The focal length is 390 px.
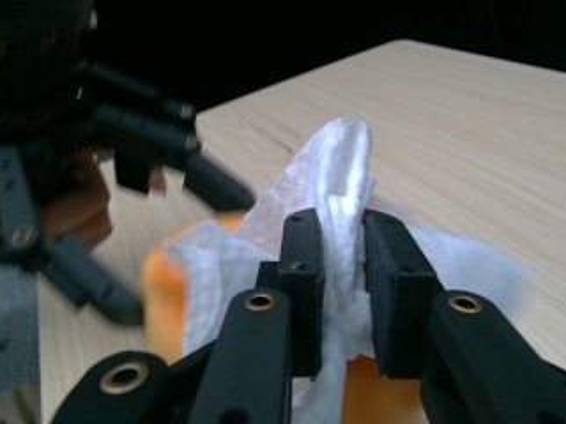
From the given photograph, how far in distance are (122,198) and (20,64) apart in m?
0.259

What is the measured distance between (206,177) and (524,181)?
0.272 m

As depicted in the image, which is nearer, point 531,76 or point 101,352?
point 101,352

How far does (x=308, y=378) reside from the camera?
76mm

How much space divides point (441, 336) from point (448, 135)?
1.219 feet

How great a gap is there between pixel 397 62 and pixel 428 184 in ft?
1.054

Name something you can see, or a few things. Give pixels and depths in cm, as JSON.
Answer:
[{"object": "white wipe", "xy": [329, 188], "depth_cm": 11.5}]

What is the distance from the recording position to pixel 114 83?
0.188 m

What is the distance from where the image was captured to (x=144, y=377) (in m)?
0.054

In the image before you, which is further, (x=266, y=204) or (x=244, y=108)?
(x=244, y=108)

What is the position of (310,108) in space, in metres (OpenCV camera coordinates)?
(0.036, -0.135, 0.500)

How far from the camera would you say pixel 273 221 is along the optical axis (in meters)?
0.122

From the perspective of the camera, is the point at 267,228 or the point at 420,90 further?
the point at 420,90

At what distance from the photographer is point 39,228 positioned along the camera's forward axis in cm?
13.5

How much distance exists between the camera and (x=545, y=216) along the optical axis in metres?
0.274

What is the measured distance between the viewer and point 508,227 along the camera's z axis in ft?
0.897

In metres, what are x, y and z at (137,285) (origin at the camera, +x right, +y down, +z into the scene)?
(-0.112, 0.057, 0.302)

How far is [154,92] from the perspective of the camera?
7.58 inches
